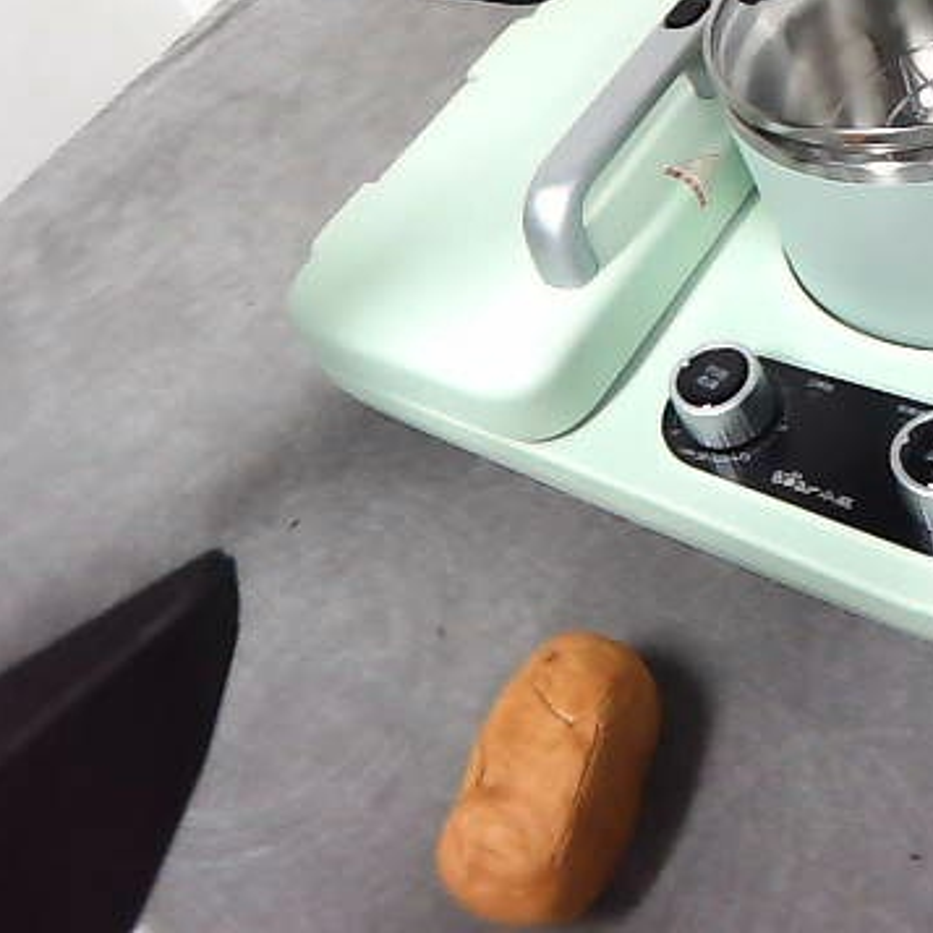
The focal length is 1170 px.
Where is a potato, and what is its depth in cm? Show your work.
Location: (552, 780)
Opposite edges: (474, 750), (640, 813)
Apparent size = √((640 - 474)² + (813 - 750)²) = 178 px
True size ≈ 5.9 cm
Depth = focal length · true size / apparent size = 1170 · 5.9 / 178 = 38.8 cm
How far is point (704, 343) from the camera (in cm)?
45.0
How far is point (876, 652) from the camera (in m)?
0.40
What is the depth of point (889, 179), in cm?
34.8
